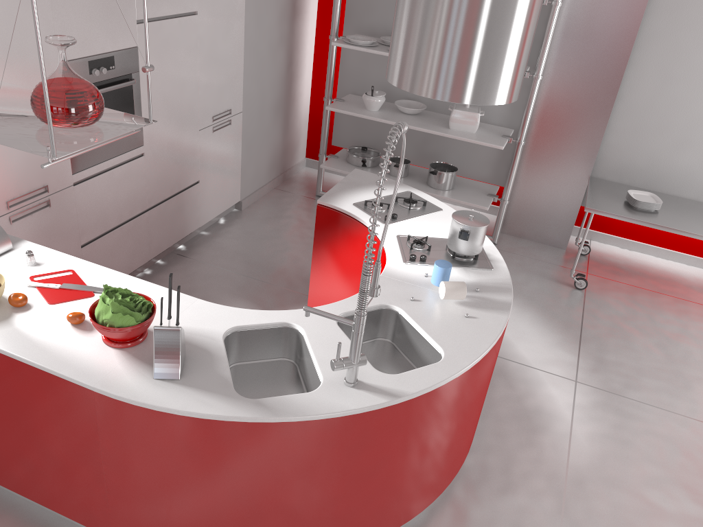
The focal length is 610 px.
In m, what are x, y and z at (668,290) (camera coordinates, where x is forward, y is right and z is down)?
(4.87, 2.54, 0.22)

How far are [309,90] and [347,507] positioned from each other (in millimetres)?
4448

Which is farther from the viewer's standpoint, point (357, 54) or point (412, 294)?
point (357, 54)

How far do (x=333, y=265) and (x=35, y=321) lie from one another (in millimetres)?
1736

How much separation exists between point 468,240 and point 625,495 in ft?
4.85

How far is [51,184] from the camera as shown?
10.4ft

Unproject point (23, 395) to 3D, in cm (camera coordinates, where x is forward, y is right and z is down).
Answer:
(218, -117, 47)

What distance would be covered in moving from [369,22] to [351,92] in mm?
622

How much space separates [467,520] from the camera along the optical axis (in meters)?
2.76

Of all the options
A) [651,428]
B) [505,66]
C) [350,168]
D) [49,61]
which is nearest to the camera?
[505,66]

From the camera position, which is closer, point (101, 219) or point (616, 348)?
point (101, 219)

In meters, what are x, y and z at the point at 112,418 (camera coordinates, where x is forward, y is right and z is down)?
(2.04, -0.80, 0.52)

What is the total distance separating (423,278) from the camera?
2.85 m

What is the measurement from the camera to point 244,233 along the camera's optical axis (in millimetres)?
4888

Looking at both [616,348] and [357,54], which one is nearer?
[616,348]

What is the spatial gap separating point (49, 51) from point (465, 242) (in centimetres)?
221

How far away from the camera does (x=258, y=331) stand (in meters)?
2.41

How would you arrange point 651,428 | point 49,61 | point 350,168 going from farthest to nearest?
1. point 350,168
2. point 651,428
3. point 49,61

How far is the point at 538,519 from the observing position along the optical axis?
2.81 m

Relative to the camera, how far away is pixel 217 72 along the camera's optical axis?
4.34m

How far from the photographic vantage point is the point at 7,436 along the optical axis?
2.35m

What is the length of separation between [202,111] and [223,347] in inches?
99.9

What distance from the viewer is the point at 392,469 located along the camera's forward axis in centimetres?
231
